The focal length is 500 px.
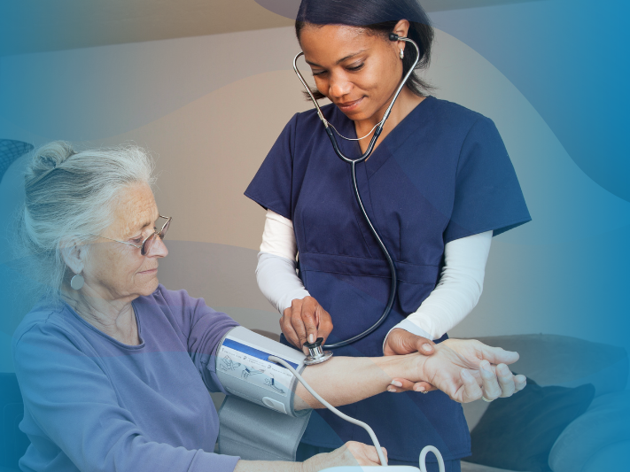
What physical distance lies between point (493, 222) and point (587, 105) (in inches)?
7.2

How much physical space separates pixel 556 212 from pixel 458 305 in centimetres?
18

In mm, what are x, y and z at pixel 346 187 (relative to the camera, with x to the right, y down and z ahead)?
(48, -74, 753)

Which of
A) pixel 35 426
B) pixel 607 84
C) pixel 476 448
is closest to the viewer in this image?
pixel 607 84

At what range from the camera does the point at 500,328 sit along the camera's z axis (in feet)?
1.93

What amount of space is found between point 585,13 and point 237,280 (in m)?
0.56

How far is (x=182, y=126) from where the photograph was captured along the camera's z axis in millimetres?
708

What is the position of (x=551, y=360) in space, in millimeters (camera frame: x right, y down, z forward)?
(267, 141, 569)

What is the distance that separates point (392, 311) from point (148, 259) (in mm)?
358

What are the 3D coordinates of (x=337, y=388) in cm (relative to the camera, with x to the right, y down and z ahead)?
(3, 22, 73)

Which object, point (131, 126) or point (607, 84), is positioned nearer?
point (607, 84)

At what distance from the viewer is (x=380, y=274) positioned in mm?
726

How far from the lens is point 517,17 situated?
0.54 meters

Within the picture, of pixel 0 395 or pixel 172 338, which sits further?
pixel 172 338

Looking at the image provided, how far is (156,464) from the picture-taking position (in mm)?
579

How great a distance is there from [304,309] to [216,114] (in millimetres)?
315

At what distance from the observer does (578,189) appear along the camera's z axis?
0.51 metres

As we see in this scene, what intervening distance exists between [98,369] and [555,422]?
574 mm

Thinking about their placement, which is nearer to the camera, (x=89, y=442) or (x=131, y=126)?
(x=89, y=442)

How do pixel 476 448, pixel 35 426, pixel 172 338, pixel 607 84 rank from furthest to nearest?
1. pixel 476 448
2. pixel 172 338
3. pixel 35 426
4. pixel 607 84

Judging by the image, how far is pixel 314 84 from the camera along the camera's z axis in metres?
0.80

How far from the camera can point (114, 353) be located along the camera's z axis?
0.72m

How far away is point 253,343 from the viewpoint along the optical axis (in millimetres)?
779
